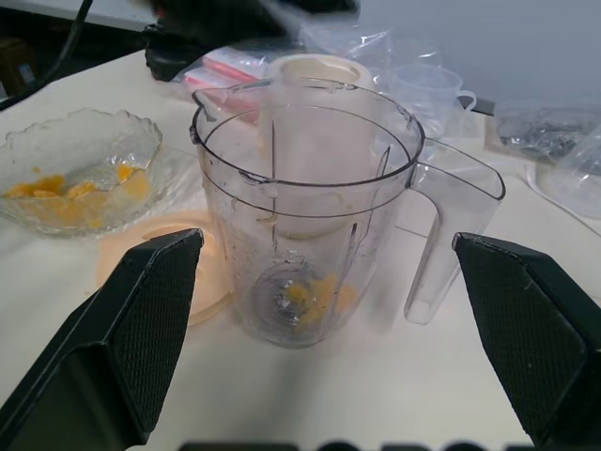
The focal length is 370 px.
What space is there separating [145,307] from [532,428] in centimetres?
7.4

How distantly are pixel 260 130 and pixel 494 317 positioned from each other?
213 millimetres

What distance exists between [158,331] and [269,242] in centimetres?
13.1

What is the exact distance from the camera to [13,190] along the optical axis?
376 millimetres

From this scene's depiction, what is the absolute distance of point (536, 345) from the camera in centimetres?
6.8

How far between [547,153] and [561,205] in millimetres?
107

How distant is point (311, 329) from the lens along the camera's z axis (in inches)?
10.87

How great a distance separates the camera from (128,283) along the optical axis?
0.066m

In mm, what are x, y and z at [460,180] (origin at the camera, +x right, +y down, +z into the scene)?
(80, -22, 180)

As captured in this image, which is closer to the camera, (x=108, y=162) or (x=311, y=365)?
(x=311, y=365)

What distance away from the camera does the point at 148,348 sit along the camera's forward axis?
0.068 metres

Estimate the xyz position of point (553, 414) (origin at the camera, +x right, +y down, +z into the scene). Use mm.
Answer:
(44, 32, 64)

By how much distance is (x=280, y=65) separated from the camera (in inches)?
15.04

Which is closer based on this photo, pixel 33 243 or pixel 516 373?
pixel 516 373

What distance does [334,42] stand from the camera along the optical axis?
0.622m

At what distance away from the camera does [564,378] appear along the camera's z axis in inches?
2.39

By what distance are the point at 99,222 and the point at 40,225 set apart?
47 millimetres

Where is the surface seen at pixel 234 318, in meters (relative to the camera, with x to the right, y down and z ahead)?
(-0.050, 0.077, 0.310)

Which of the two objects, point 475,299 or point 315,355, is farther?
point 315,355

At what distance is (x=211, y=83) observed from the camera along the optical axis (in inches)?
22.91

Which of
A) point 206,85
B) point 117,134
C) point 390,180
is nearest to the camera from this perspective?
point 390,180

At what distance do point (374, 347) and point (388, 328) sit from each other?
0.072 ft

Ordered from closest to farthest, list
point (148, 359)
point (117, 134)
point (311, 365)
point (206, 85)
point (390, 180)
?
point (148, 359) → point (390, 180) → point (311, 365) → point (117, 134) → point (206, 85)
